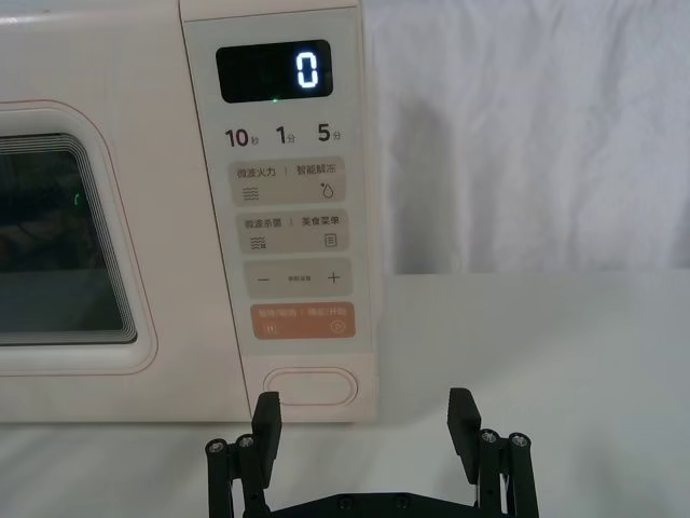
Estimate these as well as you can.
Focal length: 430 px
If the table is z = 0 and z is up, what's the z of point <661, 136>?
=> 0.136 meters
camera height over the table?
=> 0.214 meters
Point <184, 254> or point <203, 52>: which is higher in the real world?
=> Point <203, 52>
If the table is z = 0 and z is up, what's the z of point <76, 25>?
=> 0.243 meters
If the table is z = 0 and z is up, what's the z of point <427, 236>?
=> 0.015 meters
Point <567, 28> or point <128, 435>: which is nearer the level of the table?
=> Point <128, 435>
